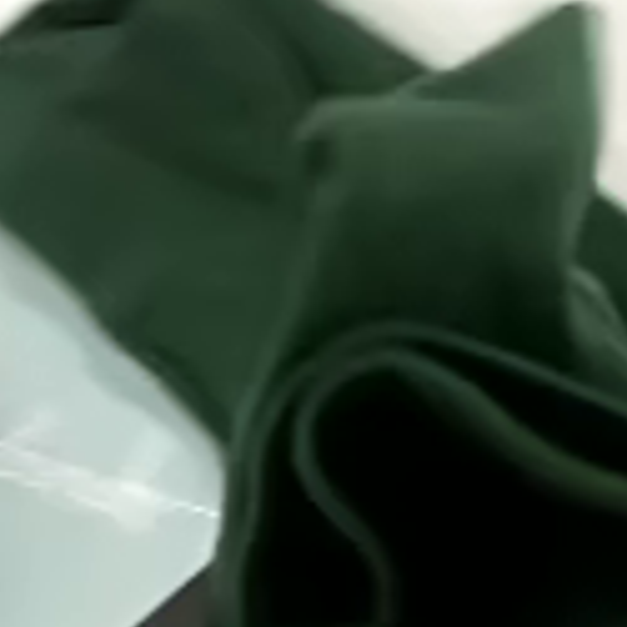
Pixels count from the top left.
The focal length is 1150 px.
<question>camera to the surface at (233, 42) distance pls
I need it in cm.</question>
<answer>The surface at (233, 42) sits about 45.1 cm away.</answer>
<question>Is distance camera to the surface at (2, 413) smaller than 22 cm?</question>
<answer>No.</answer>
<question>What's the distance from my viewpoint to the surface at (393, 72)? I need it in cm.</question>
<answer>The depth is 43.7 cm.</answer>
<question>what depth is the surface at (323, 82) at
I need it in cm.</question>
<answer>44.1 cm.</answer>
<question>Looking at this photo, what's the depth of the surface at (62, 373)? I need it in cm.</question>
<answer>Maybe 51.1 cm.</answer>
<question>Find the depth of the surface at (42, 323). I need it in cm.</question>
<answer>The camera is 51.8 cm from the surface at (42, 323).</answer>
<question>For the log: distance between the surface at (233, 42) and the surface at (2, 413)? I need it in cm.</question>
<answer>It comes to 20.9 cm.</answer>
